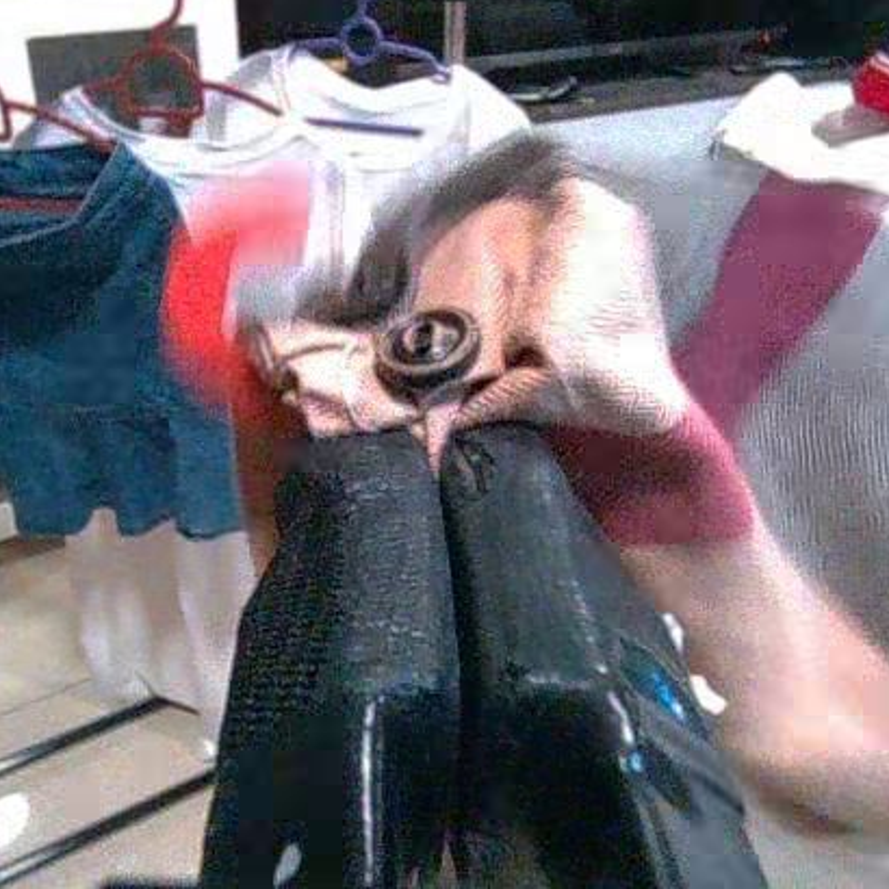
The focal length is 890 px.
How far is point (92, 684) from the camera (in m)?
1.155
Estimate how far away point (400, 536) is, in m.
0.068
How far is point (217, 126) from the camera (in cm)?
78.4
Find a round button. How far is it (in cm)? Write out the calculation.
Location: (426, 352)
Opposite edges: (379, 370), (478, 327)
Span in the image = √((478 − 379)² + (370 − 327)²) = 108 px
Real span ≈ 1.1 cm
Distance = focal length × real span ÷ span in the image = 890 × 1.1 ÷ 108 = 9.1 cm
